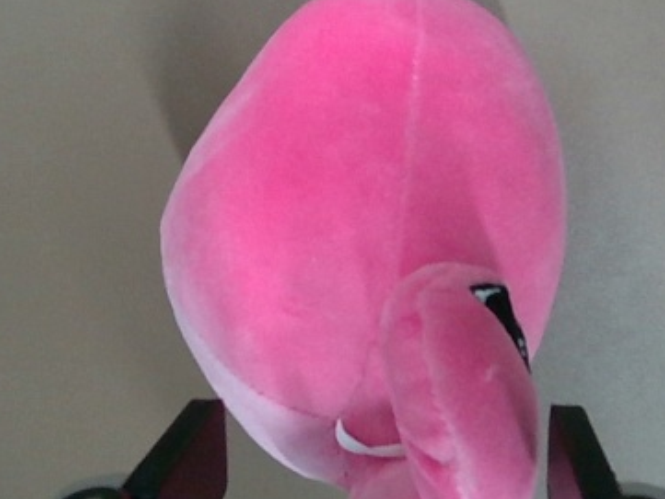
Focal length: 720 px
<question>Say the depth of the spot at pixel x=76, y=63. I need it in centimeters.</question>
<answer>32.0</answer>
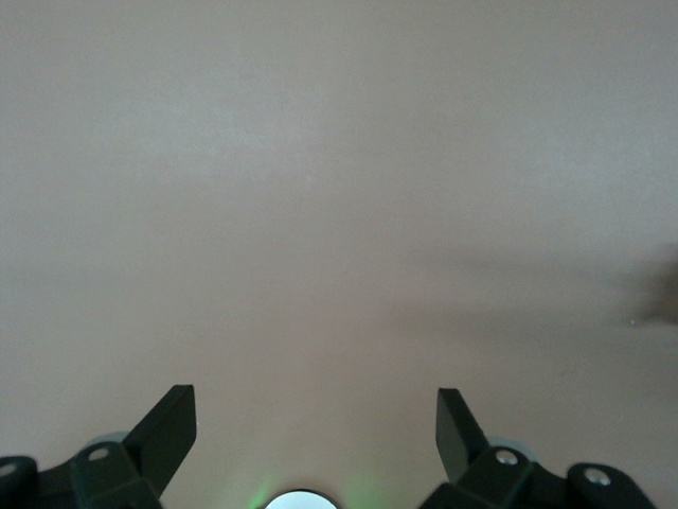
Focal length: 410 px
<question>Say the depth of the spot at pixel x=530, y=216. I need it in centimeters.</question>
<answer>57.6</answer>
